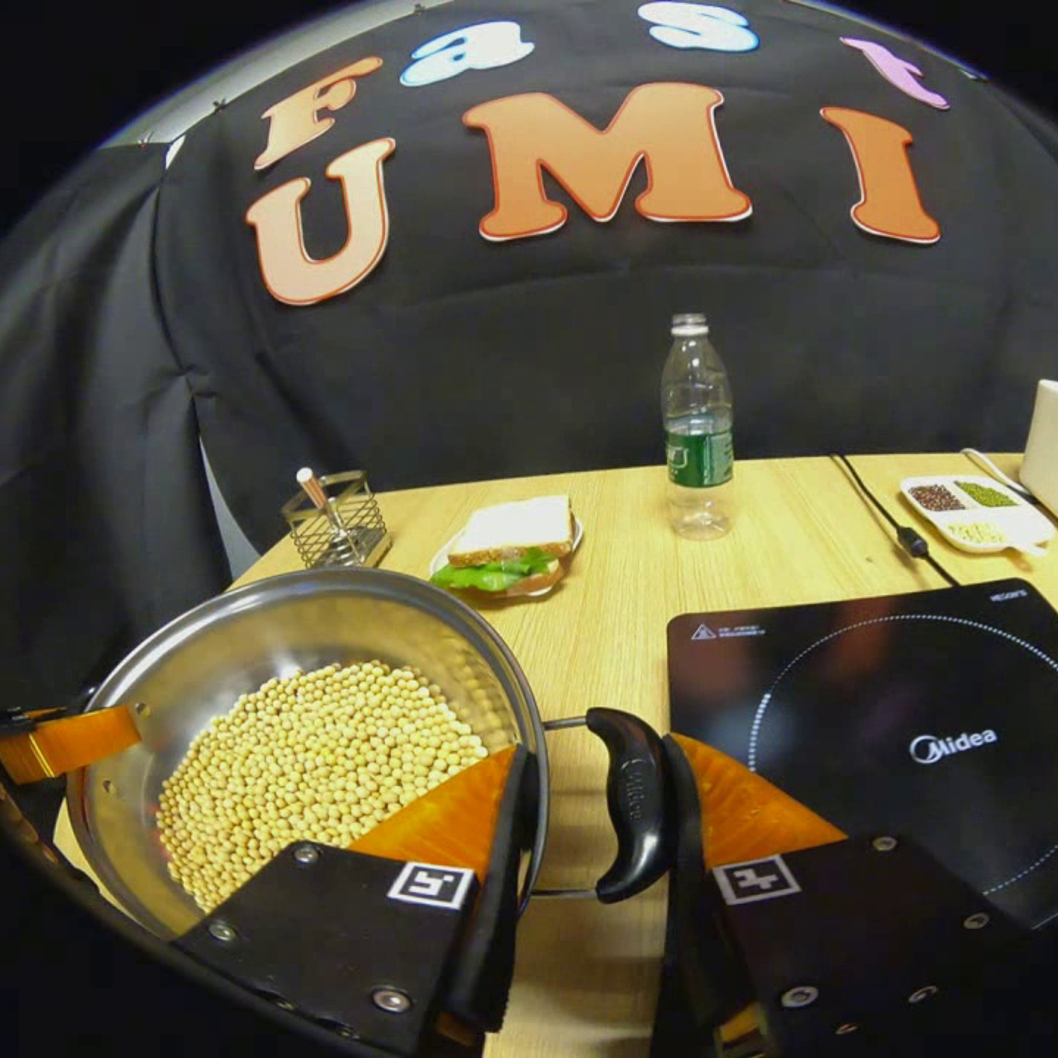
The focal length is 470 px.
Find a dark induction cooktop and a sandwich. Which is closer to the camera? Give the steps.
Dark induction cooktop: at (919, 707), depth ≈ 18.2 cm
Sandwich: at (507, 553), depth ≈ 42.3 cm
Compare the depths: 18.2 < 42.3
Closer: dark induction cooktop
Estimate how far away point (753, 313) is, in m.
0.537
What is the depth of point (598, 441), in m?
0.677
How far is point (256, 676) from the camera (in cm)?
23.8
